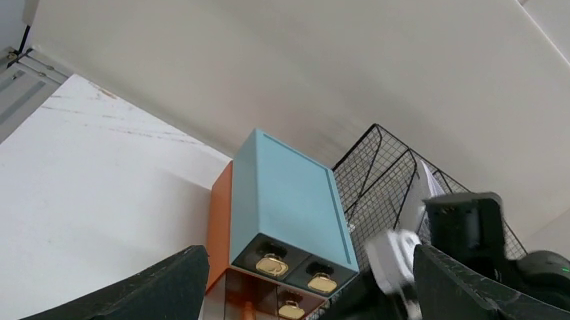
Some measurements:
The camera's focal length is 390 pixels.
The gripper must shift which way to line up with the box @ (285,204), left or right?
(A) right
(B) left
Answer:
(B) left
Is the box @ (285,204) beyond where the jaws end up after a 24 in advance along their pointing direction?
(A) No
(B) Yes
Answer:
(A) No
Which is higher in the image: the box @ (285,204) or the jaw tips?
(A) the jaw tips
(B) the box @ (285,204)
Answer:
(B) the box @ (285,204)
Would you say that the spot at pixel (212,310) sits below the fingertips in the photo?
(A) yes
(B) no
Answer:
(A) yes
